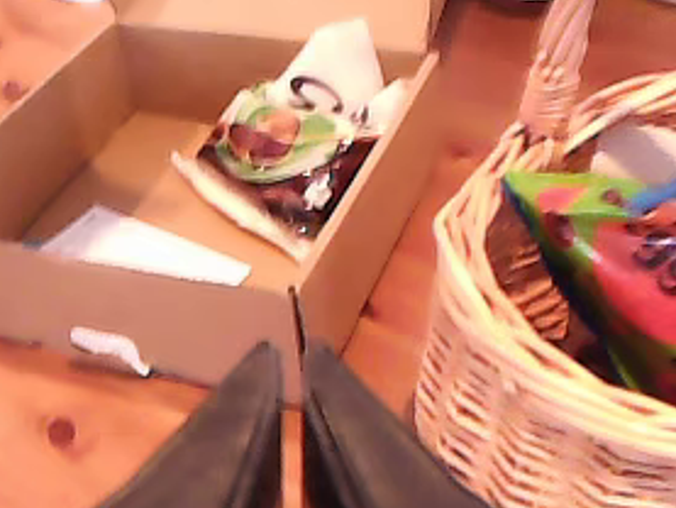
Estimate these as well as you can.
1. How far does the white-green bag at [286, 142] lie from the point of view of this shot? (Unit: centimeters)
55.3 cm.
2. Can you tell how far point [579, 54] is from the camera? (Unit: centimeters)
39.6 cm.
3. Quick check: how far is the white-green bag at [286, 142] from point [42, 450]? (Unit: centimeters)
19.0 cm.
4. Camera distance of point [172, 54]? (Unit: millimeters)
628 mm.
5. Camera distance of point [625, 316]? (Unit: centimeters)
36.2 cm.
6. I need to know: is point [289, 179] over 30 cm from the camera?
Yes.
